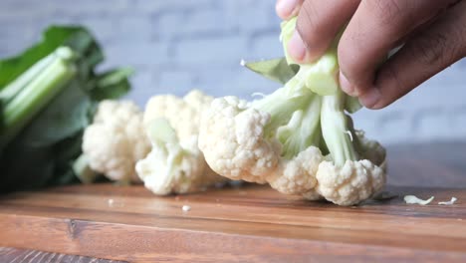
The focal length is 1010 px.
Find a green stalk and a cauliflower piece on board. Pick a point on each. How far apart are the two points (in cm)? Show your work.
Green stalk: pixel (337, 129), depth ~ 46.3 cm
Cauliflower piece on board: pixel (116, 140), depth ~ 59.7 cm
Difference in the image plane ~ 11.7 cm
Depth difference = 59.7 - 46.3 = 13.4 cm
Straight-line distance = sqrt(difference in the image plane**2 + depth difference**2) = sqrt(11.7**2 + 13.4**2) = 17.8 cm
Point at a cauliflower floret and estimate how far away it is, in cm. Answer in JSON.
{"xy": [295, 134], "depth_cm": 46.6}
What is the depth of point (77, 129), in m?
0.642
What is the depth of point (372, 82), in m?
0.437
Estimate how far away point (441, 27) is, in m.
0.427
